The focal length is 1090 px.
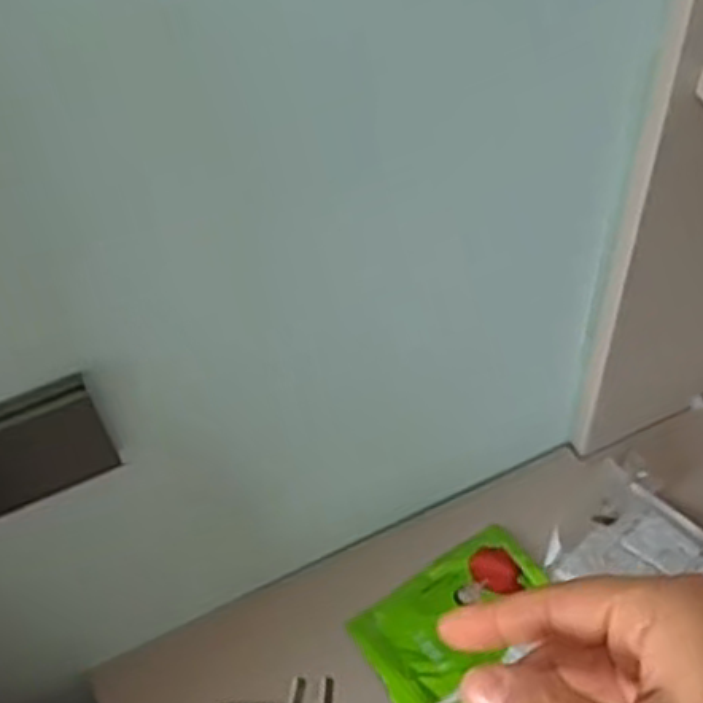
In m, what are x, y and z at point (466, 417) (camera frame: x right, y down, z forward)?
(0.099, 0.058, 0.931)

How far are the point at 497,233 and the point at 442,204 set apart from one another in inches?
1.76

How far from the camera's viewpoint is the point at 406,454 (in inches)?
37.59

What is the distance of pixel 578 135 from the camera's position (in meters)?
0.754

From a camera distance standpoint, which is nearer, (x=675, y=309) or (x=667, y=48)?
(x=667, y=48)

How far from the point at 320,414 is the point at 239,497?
0.337 feet

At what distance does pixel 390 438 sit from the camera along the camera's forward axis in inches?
37.12

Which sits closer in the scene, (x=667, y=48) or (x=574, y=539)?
(x=667, y=48)

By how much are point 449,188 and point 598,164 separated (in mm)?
113

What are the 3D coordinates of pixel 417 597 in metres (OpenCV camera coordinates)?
(0.056, 0.210, 0.910)

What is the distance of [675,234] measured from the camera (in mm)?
970

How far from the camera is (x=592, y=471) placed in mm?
966

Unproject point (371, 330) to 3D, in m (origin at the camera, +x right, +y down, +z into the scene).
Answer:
(0.018, -0.014, 0.895)

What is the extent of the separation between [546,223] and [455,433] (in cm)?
21.7

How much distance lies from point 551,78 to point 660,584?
1.673 ft

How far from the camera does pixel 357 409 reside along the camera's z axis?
36.51 inches

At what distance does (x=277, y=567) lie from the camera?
978mm

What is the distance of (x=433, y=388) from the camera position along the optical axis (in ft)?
3.004

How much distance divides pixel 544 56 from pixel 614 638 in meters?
0.512

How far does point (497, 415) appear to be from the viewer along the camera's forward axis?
93.0 centimetres
